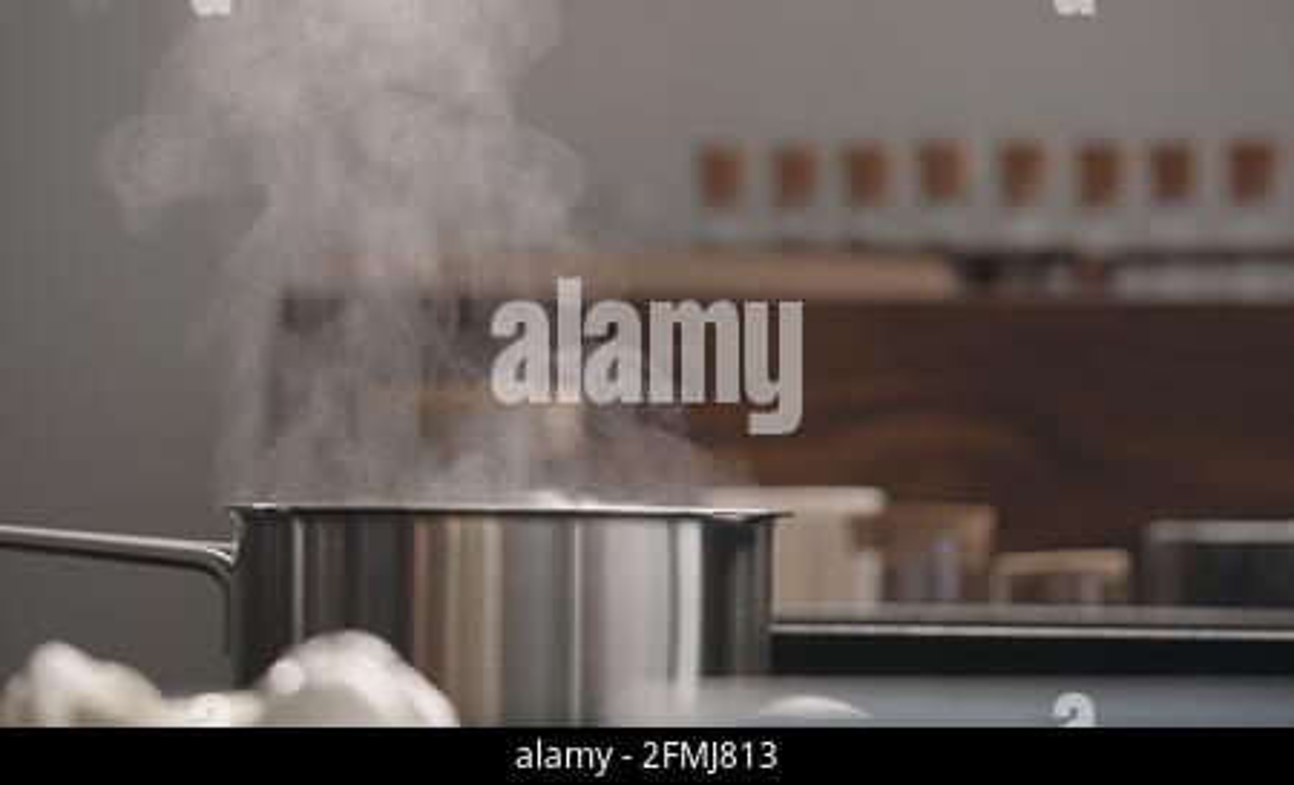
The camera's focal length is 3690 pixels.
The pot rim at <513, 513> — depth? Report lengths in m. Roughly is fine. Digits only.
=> 1.17
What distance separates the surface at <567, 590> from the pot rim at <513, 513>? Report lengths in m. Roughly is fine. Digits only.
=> 0.03
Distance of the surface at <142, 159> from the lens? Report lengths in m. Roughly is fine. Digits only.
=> 1.52
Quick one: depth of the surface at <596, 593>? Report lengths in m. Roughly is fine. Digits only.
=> 1.17
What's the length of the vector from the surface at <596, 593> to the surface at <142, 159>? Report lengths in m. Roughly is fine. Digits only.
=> 0.43
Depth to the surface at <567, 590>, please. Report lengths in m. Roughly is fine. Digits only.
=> 1.17
